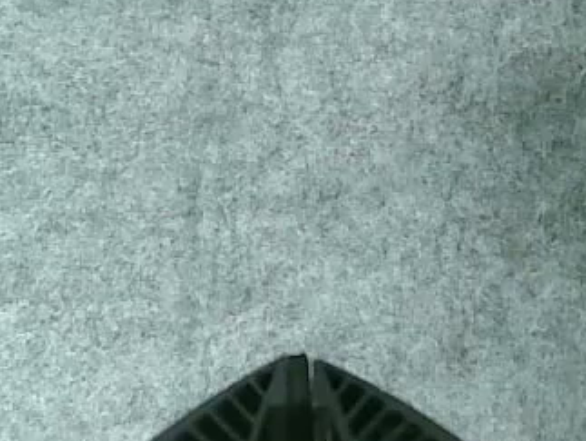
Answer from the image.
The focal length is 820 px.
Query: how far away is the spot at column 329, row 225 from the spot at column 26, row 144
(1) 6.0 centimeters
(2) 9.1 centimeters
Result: 2
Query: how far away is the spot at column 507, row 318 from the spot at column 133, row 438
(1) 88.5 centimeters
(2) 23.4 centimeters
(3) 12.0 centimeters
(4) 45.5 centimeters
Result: 3
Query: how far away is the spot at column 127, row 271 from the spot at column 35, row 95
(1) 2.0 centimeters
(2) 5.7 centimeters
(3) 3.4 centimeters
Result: 2
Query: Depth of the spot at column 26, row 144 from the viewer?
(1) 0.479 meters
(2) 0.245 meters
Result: 2
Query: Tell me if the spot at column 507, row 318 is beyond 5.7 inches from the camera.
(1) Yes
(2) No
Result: 1
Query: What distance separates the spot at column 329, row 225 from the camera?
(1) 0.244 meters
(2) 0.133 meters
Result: 1
